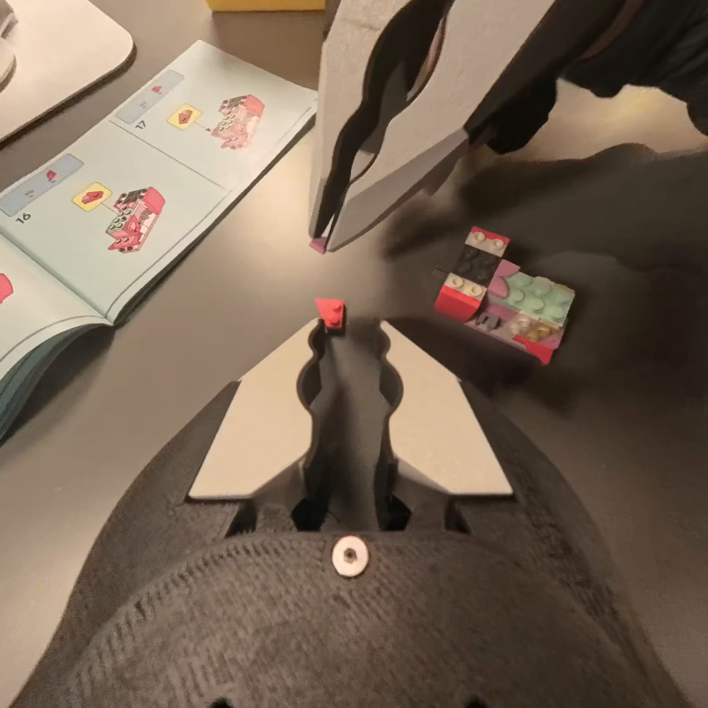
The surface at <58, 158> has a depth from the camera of 198 mm.
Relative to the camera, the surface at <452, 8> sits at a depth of 89 mm.
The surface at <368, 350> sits 152 mm from the camera.
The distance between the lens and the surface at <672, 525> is 124 mm.
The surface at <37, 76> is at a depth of 218 mm.
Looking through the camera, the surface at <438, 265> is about 164 mm away.
